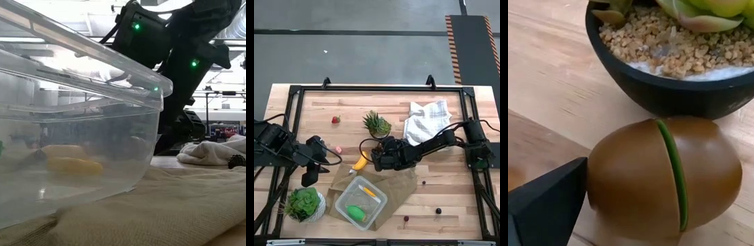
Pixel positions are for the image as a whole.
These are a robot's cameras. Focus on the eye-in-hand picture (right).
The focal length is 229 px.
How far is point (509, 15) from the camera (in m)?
0.20
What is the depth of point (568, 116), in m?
0.15
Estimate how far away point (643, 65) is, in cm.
9.0
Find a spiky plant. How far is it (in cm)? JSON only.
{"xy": [695, 59], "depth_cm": 8.5}
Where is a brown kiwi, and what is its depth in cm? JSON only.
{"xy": [663, 184], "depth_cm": 7.9}
